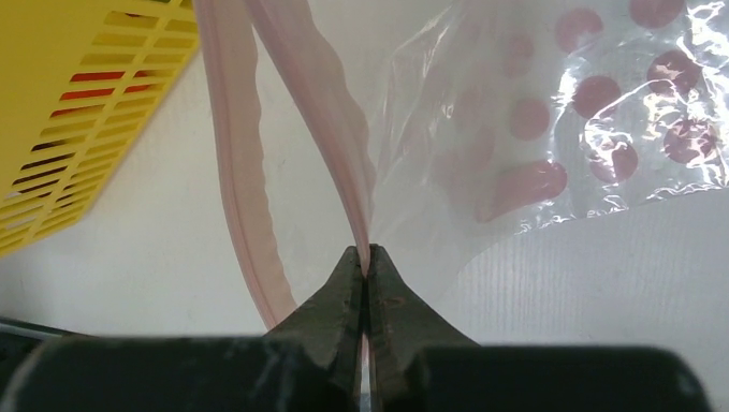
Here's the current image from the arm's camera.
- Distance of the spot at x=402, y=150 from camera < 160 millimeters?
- no
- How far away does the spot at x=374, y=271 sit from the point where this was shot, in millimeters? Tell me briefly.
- It's 118 millimeters away.
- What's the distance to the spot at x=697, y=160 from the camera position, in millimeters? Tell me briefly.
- Roughly 266 millimeters.
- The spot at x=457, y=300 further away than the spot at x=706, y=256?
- yes
